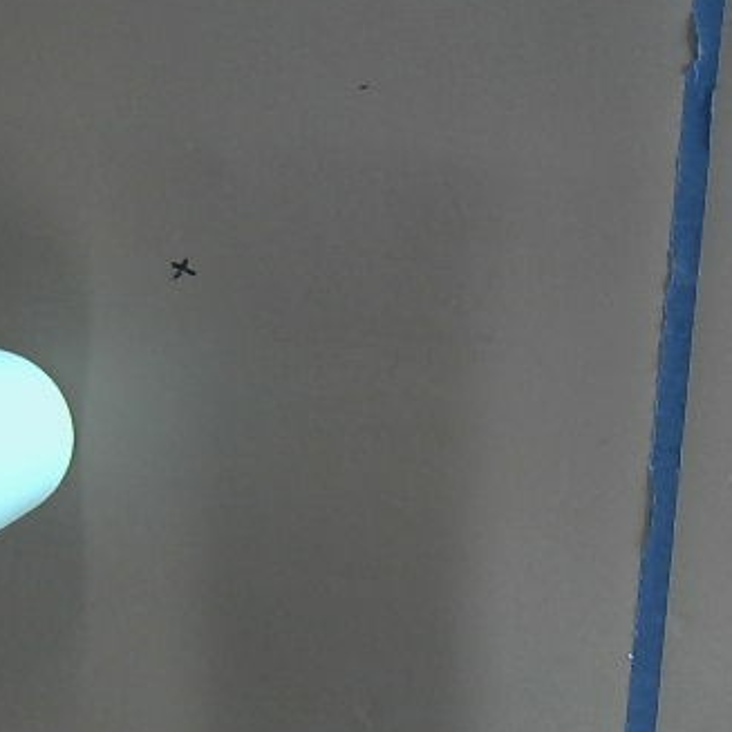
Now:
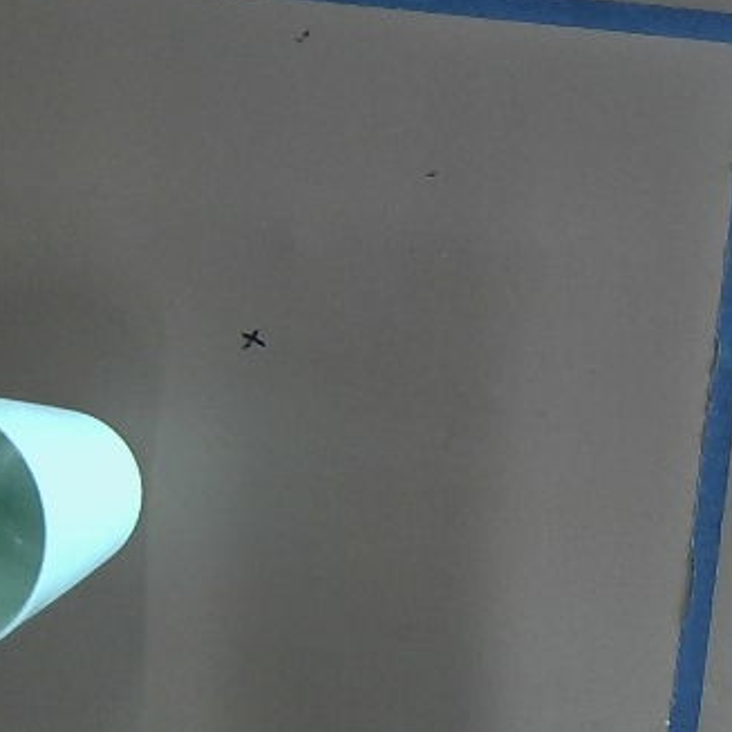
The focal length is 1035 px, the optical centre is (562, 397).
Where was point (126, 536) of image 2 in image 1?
[58, 480]
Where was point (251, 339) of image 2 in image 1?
[181, 268]
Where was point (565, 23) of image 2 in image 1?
out of view
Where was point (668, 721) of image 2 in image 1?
[631, 655]
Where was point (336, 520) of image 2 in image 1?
[278, 456]
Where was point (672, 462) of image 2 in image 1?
[628, 384]
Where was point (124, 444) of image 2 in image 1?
[52, 383]
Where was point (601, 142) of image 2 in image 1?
[542, 46]
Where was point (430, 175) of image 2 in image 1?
[363, 88]
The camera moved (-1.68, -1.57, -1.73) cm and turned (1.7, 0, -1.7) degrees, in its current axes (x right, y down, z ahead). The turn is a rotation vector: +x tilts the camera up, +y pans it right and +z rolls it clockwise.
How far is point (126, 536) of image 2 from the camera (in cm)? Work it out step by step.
Match in image 1: (58, 480)
Lens distortion: small
Corrected for the turn = (58, 480) rotated by (-1.7, 0, 1.7) degrees = (54, 496)
Shift in x = 54 - 126 = -72 px
Pixels from centre = 54 - 562 = -508 px
Depth = (focal length * move right - pixels from centre * move ahead) / shift = (1035 * (-1.68) - (-508) * (-1.73)) / (-72) = (-1738.8 - 878.84) / (-72) = -2617.64 / (-72) = 36.4 cm
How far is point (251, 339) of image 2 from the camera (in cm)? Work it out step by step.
Match in image 1: (181, 268)
Lens distortion: small
Corrected for the turn = (181, 268) rotated by (-1.7, 0, 1.7) degrees = (186, 288)
Shift in x = 186 - 251 = -65 px
Pixels from centre = 186 - 562 = -376 px
Depth = (focal length * move right - pixels from centre * move ahead) / shift = (1035 * (-1.68) - (-376) * (-1.73)) / (-65) = (-1738.8 - 650.48) / (-65) = -2389.28 / (-65) = 36.8 cm
